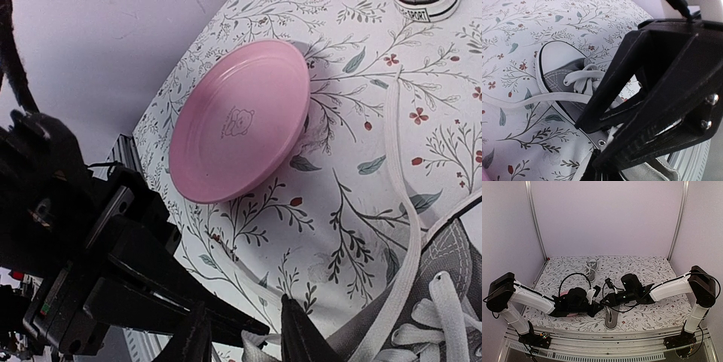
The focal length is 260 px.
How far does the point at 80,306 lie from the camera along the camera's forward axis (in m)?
0.084

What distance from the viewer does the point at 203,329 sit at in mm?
83

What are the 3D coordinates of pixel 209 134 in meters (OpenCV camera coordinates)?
(-0.039, -0.054, 0.308)

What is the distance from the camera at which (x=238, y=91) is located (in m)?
0.298

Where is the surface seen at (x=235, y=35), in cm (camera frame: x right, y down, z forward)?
(-1.1, -23.3, 37.1)

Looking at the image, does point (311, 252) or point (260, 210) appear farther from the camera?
point (260, 210)

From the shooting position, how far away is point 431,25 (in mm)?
157

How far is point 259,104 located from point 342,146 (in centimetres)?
11.1

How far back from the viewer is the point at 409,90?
0.164 meters

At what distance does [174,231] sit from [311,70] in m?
0.201

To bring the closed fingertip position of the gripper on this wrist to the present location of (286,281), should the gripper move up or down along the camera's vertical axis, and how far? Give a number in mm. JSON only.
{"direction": "down", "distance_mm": 27}

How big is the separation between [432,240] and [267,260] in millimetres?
133

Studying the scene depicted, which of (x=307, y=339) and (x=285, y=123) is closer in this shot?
(x=307, y=339)

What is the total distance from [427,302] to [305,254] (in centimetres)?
11.0

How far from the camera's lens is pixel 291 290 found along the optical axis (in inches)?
7.17

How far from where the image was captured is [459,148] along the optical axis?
128 millimetres

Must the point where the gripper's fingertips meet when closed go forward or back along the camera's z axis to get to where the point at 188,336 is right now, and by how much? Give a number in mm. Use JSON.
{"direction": "back", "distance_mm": 26}

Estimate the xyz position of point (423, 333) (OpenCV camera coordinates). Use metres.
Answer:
(0.075, 0.063, 0.075)

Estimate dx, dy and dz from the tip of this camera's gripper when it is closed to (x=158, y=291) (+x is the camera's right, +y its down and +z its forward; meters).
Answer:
(-0.036, -0.005, 0.004)

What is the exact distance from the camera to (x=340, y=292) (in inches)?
6.17

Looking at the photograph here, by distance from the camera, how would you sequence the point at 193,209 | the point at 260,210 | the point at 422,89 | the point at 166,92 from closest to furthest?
1. the point at 422,89
2. the point at 260,210
3. the point at 193,209
4. the point at 166,92

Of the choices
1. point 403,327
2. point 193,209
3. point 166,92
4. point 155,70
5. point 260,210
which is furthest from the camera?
point 155,70

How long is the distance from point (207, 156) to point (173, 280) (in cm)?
21.1

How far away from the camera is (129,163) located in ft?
1.600

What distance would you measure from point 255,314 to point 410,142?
18.1cm

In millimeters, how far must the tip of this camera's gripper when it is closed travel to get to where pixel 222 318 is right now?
13
